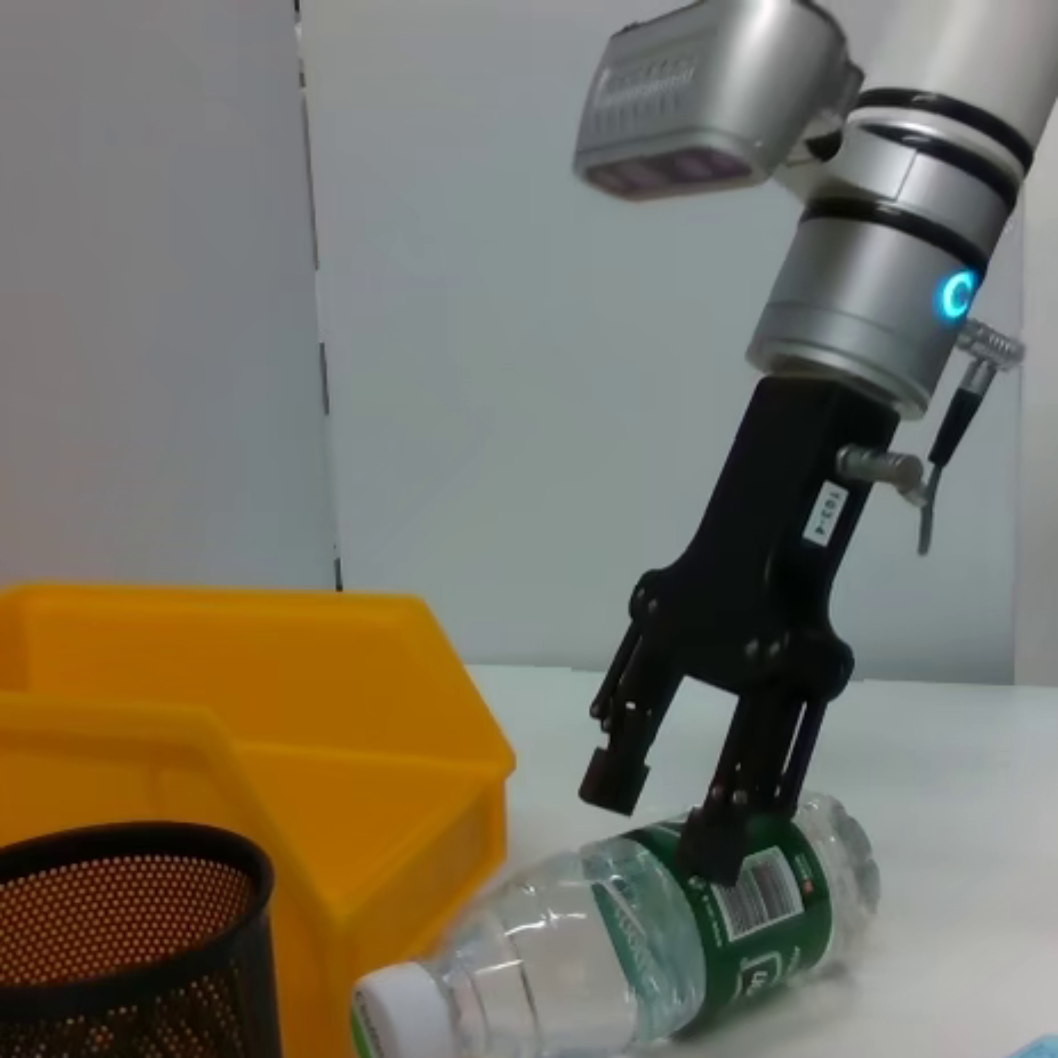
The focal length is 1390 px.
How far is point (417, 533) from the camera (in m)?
0.867
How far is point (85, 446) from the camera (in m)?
0.638
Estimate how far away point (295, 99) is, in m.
0.824
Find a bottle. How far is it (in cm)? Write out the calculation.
Pixel: (647, 938)
Endpoints: (584, 846), (644, 1047)
Size in the image = sqrt((644 - 584)^2 + (1047 - 846)^2) = 210 px
True size: about 6.0 cm
Depth = focal length * true size / size in the image = 1390 * 6.0 / 210 = 39.7 cm
